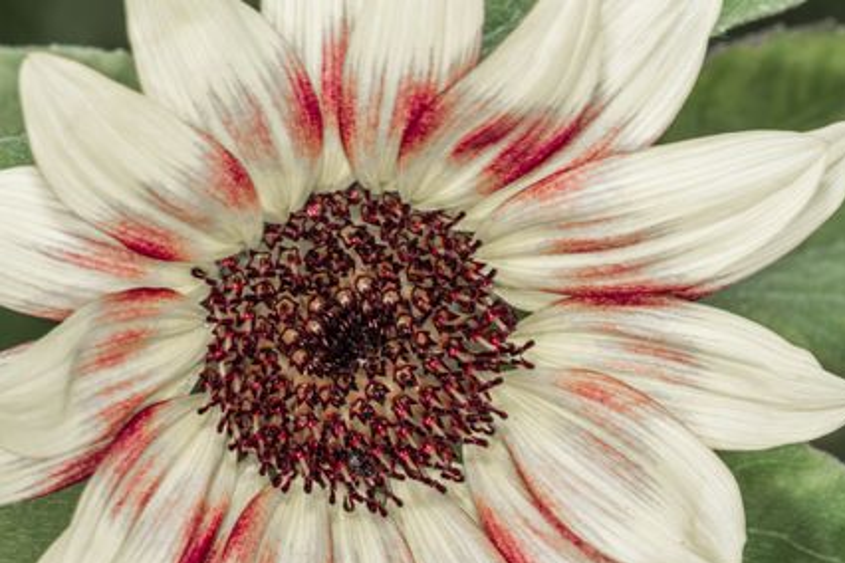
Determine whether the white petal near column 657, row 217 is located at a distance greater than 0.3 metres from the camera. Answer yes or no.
yes
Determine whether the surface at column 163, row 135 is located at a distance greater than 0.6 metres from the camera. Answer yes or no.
no
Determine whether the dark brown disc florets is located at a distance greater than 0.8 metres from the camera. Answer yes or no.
no
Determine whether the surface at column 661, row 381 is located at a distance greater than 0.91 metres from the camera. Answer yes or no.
no
